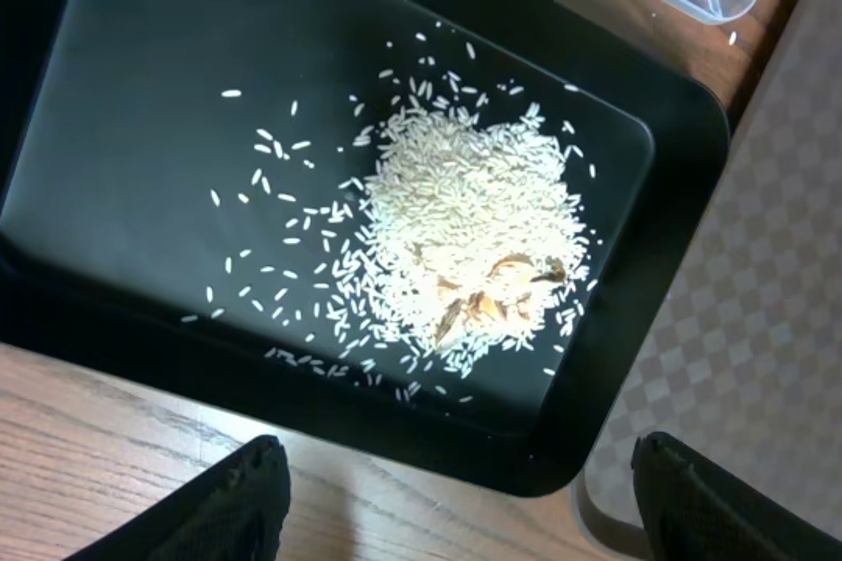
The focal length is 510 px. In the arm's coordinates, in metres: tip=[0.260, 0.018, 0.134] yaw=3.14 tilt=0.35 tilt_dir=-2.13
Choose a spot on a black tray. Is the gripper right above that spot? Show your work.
Black tray: pixel (510, 441)
Spot straight below the gripper: (397, 306)
Offset right in the image ≈ 0.054 m
Offset up in the image ≈ -0.070 m
Image right, in the arm's axes = (cos(yaw), sin(yaw)) = (cos(3.14), sin(3.14)) = (-1.000, 0.002)
Image up, in the arm's axes = (-sin(yaw), cos(yaw)) = (-0.002, -1.000)
Move = offset right × image right + offset up × image up = 0.054 × (-1.000, 0.002) + (-0.070) × (-0.002, -1.000) = (-0.054, 0.070) m
New position = tip + move = (0.260, 0.018) + (-0.054, 0.070) = (0.206, 0.088) m
Length of the move = √((-0.054)² + 0.070²) = 0.088 m
Lined up (within 0.02 m)? 0.088 ≥ 0.02, so no
